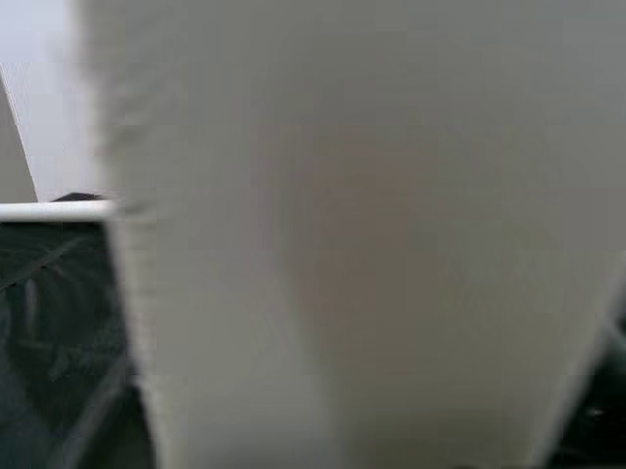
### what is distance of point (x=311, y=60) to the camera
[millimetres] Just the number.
60

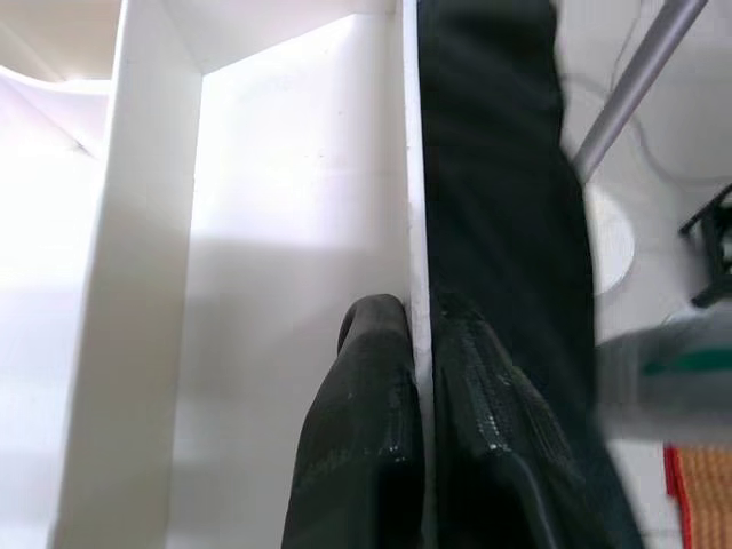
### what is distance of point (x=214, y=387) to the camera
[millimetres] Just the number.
140

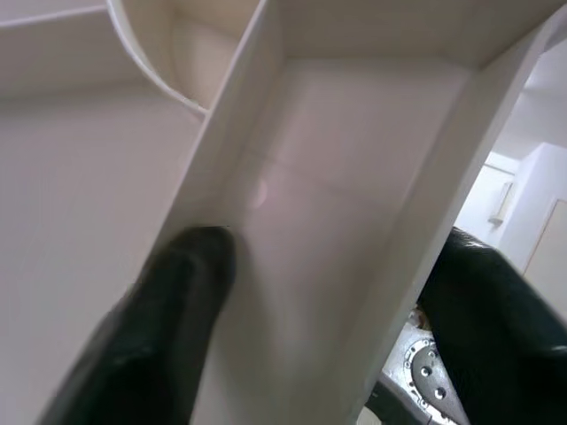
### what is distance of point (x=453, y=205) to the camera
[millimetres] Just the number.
70

